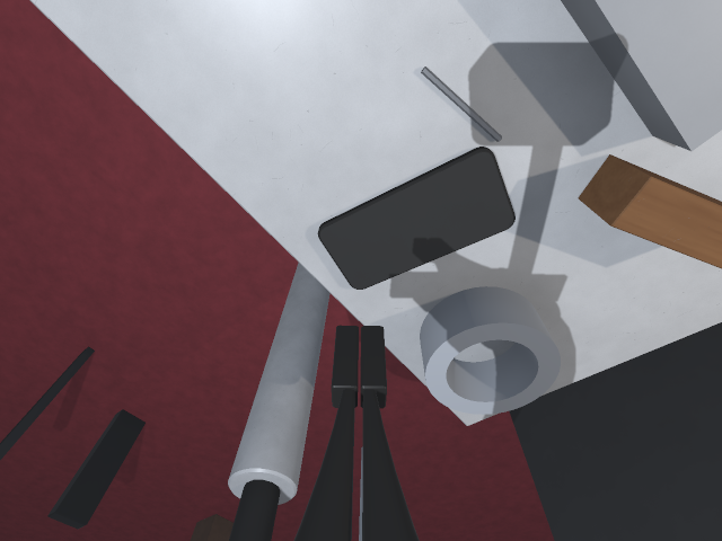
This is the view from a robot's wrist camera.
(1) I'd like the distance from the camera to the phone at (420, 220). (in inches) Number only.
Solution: 11.2
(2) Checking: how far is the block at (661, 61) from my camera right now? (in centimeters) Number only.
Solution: 19.9
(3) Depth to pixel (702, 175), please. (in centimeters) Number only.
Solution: 26.9
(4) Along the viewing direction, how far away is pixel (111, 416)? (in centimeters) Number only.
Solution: 188.7
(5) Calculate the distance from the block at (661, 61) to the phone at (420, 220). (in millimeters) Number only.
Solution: 161
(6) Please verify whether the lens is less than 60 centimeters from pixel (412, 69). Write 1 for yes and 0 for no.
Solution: 1
